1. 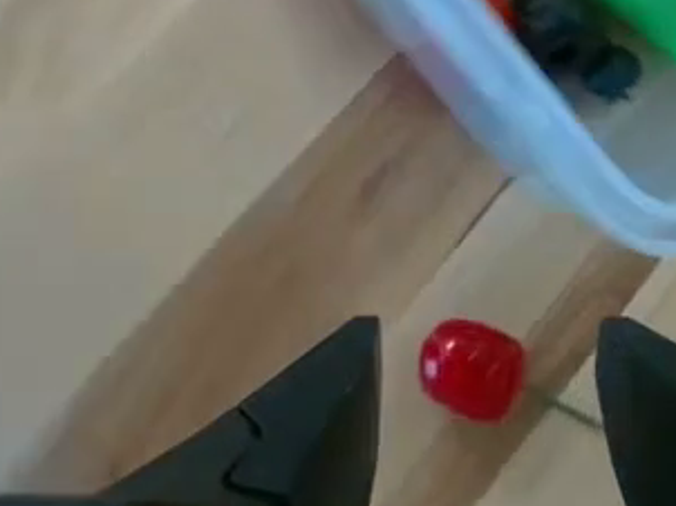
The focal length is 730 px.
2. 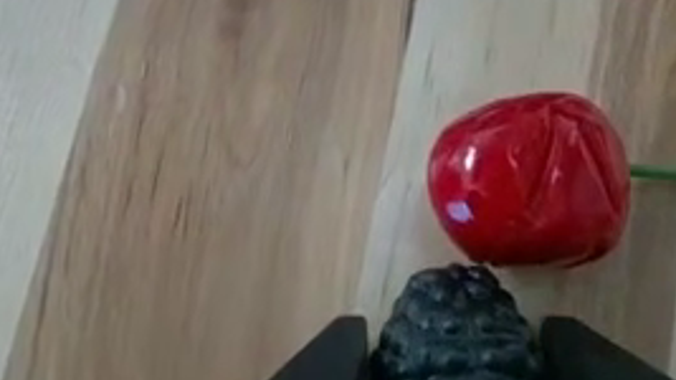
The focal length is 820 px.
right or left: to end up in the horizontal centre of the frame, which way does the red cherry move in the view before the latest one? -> left
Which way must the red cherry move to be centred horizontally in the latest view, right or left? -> left
